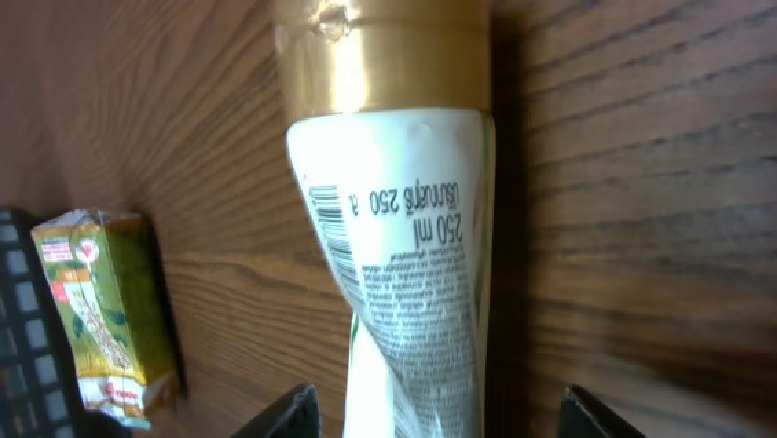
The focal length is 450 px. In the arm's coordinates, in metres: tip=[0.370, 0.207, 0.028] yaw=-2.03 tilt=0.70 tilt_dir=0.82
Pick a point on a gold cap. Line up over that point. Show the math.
Gold cap: at (382, 55)
Spot straight below the gripper: (435, 409)
Offset right in the image ≈ -0.010 m
Offset up in the image ≈ 0.071 m
Image right, in the arm's axes = (cos(yaw), sin(yaw)) = (cos(-2.03), sin(-2.03)) = (-0.443, -0.896)
Image up, in the arm's axes = (-sin(yaw), cos(yaw)) = (0.896, -0.443)
Move = offset right * image right + offset up * image up = -0.010 * (-0.443, -0.896) + 0.071 * (0.896, -0.443) = (0.068, -0.022) m
Target = tip + move = (0.370, 0.207) + (0.068, -0.022) = (0.438, 0.185) m
Distance to move = sqrt(0.068^2 + (-0.022)^2) = 0.071 m
Already lined up (within 0.02 m)? 0.071 >= 0.02, so no
